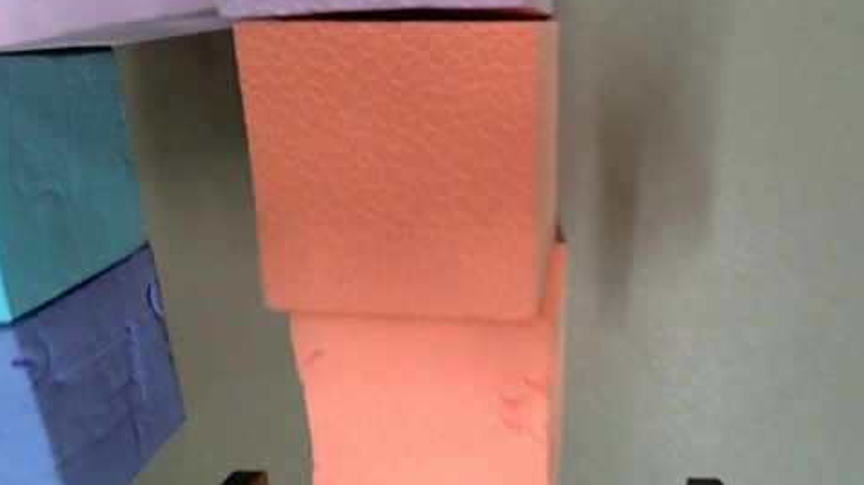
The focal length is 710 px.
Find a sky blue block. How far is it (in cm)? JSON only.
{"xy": [39, 211], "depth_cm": 17.0}
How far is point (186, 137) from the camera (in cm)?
20.4
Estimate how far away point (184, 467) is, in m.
0.240
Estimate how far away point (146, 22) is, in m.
0.136
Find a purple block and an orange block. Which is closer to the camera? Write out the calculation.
Purple block: pixel (58, 402), depth ≈ 17.7 cm
Orange block: pixel (402, 138), depth ≈ 13.5 cm
Depths: 13.5 < 17.7
Closer: orange block
